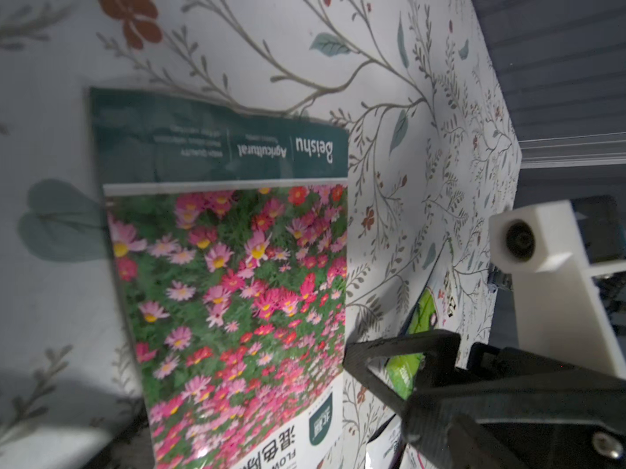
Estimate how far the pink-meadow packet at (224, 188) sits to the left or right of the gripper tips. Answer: Left: 1.0 inches
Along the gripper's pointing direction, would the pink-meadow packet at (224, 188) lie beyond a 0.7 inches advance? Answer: Yes
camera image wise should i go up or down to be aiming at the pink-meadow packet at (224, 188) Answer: Up
